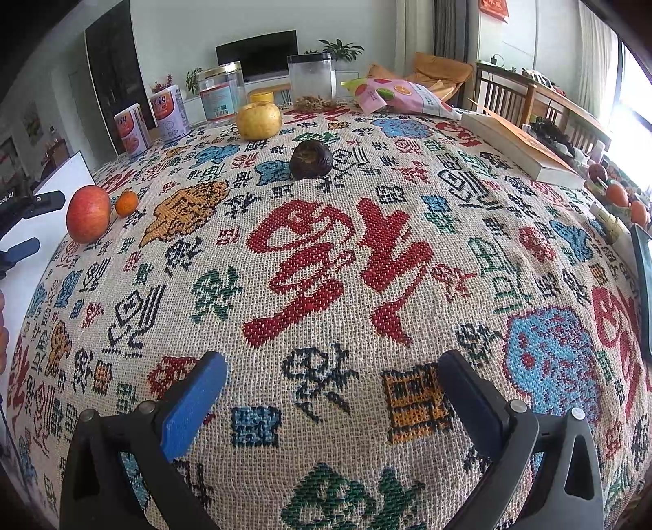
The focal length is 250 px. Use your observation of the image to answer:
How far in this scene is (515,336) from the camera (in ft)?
0.36

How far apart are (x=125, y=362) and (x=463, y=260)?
0.733ft

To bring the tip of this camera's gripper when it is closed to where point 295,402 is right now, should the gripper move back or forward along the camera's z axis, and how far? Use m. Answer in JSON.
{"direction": "back", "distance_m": 0.029}

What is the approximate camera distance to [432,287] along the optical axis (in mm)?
133

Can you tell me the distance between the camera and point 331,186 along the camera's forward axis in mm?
196

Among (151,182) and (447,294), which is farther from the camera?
(151,182)

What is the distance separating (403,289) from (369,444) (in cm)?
8.2

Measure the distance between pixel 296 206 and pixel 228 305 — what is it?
0.309ft

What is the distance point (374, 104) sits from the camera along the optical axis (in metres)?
0.32

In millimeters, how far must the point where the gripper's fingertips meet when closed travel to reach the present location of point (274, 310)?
36

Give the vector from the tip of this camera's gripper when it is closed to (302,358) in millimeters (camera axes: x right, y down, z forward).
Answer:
(-14, 0, -16)

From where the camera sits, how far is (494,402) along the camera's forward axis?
2.49 inches

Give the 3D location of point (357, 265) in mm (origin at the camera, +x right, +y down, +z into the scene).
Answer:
(17, -9, 146)

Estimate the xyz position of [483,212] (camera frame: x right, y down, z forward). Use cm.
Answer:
(12.8, -5.7, 17.5)

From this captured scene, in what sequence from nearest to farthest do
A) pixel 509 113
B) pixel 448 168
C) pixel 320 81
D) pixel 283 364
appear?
pixel 283 364 < pixel 448 168 < pixel 320 81 < pixel 509 113

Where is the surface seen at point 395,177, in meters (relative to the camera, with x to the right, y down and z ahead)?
(0.056, -0.087, 0.196)

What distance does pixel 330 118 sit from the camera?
0.34 m

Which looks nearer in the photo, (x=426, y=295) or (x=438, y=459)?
(x=438, y=459)

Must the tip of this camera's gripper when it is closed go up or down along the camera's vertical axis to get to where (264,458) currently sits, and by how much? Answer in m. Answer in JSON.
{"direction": "down", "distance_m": 0.039}

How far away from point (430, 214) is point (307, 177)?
0.11 m

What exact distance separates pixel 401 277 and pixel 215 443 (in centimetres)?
13.1

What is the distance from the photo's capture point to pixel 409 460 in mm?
81

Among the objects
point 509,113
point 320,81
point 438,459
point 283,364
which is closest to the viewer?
point 438,459

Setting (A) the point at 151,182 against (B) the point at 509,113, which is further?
(B) the point at 509,113

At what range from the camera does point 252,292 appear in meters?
0.14

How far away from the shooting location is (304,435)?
92 mm

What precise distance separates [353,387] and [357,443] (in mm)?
26
